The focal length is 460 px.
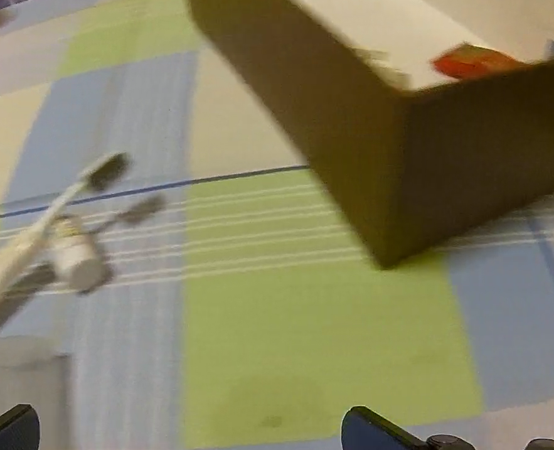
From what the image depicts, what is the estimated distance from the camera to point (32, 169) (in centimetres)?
33.9

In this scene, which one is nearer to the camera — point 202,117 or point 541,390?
point 541,390

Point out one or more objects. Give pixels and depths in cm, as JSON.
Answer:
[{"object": "brown box", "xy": [411, 115], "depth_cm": 17.6}]

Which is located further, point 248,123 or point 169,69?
point 169,69

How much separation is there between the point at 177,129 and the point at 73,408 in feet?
0.72

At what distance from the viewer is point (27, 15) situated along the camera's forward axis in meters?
0.56

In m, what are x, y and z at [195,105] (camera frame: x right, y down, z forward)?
(-0.063, -0.098, 0.368)

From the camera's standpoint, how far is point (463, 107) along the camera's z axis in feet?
0.61

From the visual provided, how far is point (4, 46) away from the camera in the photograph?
498 mm

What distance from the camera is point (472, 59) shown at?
34.8 centimetres

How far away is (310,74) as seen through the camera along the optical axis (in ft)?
0.79

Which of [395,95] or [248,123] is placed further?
[248,123]

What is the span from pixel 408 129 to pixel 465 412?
0.446ft

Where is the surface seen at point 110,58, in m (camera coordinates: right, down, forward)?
(-0.160, -0.174, 0.433)

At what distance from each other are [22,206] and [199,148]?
0.461 feet

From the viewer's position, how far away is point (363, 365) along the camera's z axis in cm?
22.7

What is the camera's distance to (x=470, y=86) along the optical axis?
17.7 centimetres

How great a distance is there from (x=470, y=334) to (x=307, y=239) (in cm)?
10.9
